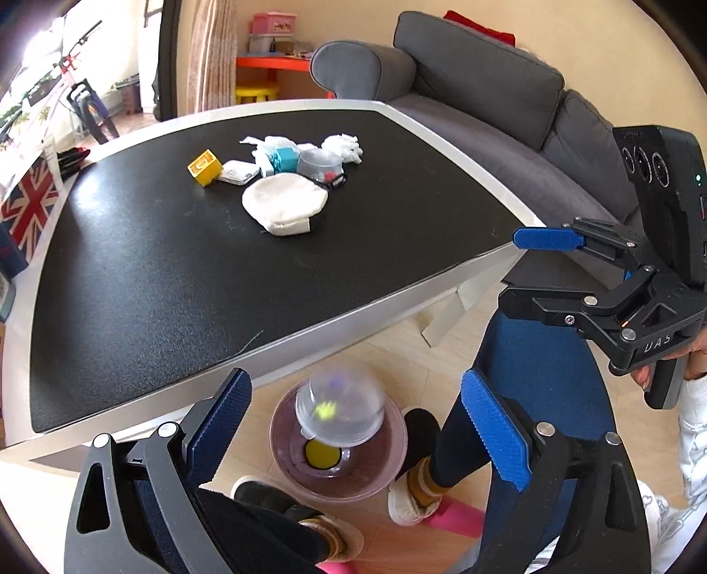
<question>Estimate the camera's range to point (217,482).</question>
<answer>Somewhere near 43.2 centimetres.</answer>
<question>whats closer to the camera point (524,353) or point (293,333)</question>
<answer>It's point (293,333).</answer>
<question>Say the depth of point (163,215).</question>
<answer>Approximately 21.7 centimetres.</answer>
<question>Report the point-to-point distance between point (262,81) and point (293,333).</question>
<answer>I'd say 170.1 centimetres.</answer>
<question>Compute the depth of point (371,519) in camera coordinates.</question>
<answer>44.8 centimetres, roughly.</answer>
<question>Order point (174,345) and point (262,81) by distance to the camera: which is closest?</question>
<answer>Point (174,345) is nearer.</answer>
